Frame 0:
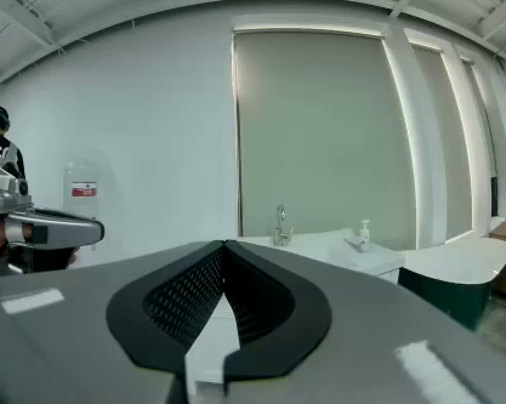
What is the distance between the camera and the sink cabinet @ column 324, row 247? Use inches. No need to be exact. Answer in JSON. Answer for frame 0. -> {"estimate_in": 44}
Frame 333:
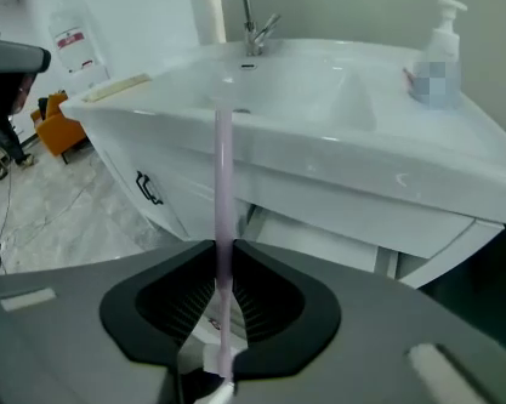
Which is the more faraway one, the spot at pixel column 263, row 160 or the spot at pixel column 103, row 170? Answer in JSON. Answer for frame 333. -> {"estimate": "spot at pixel column 103, row 170"}
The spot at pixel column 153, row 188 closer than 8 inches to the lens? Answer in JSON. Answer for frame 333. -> {"estimate": false}
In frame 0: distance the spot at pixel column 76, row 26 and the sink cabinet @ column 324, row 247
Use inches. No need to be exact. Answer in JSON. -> {"estimate_in": 118}
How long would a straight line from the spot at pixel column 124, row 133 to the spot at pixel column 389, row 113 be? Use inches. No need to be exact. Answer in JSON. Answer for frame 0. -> {"estimate_in": 88}
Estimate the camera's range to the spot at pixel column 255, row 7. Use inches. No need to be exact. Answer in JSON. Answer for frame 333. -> {"estimate_in": 17}
